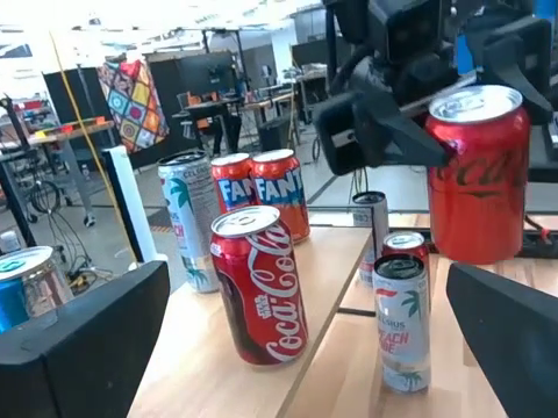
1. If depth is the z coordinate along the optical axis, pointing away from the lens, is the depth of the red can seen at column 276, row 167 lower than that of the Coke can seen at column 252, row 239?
No.
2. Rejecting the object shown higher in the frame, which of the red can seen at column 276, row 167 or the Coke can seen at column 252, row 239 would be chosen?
The Coke can.
